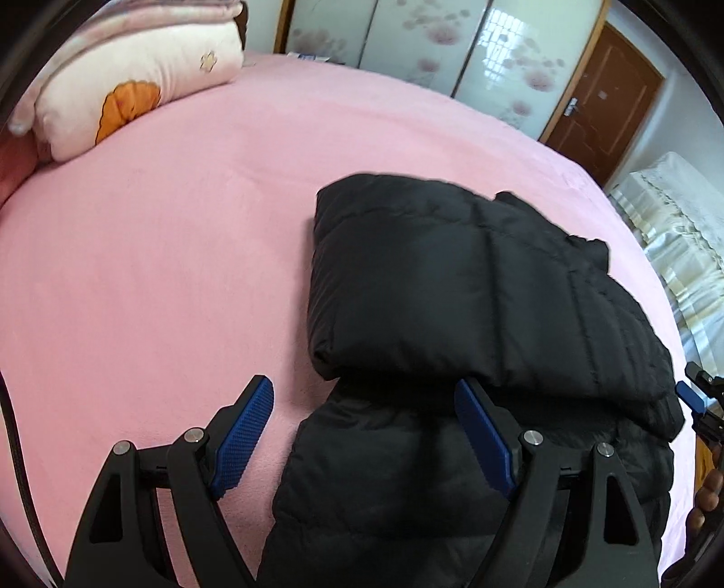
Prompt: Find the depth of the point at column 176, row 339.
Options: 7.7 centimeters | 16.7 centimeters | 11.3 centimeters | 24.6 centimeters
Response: 16.7 centimeters

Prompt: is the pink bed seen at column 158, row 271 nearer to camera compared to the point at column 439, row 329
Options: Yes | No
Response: No

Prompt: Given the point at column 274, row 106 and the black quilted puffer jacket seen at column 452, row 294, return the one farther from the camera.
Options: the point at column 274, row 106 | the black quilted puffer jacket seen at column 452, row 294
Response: the point at column 274, row 106

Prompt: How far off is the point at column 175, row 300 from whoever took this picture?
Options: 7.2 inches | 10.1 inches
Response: 7.2 inches

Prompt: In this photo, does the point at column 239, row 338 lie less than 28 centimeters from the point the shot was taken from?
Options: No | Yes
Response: Yes

